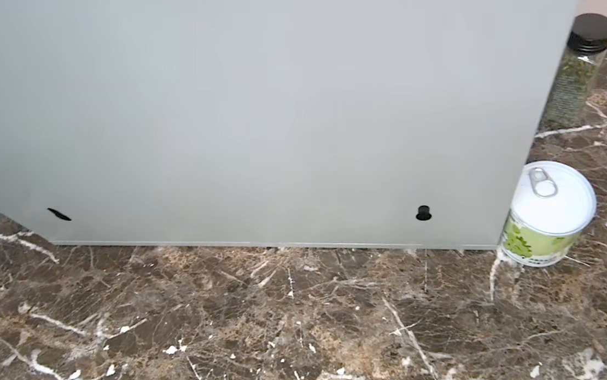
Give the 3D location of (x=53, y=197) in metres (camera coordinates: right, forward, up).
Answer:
(-0.236, 0.413, -0.011)

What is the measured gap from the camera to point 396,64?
211mm

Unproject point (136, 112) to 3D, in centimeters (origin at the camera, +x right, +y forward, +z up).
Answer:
(-11.0, 28.8, 4.8)

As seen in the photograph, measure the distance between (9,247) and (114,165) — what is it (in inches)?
11.70

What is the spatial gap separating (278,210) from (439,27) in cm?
21.6

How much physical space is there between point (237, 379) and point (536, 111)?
330 mm

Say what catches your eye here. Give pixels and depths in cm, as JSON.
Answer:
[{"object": "dark-lidded jar", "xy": [581, 68], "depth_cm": 34.6}]

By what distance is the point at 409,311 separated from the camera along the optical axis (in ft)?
1.106

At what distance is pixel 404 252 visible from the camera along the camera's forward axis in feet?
1.225

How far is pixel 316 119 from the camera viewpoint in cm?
25.6

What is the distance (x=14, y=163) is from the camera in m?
0.374

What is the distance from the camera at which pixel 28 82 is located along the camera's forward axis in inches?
11.32

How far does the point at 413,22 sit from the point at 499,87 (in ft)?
0.211

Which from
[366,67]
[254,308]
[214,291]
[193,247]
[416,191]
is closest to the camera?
[366,67]

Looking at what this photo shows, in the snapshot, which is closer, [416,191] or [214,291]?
[416,191]

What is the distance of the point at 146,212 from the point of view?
40.6 centimetres

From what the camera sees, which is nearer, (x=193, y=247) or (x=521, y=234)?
(x=521, y=234)

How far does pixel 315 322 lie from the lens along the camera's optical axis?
36.0 cm
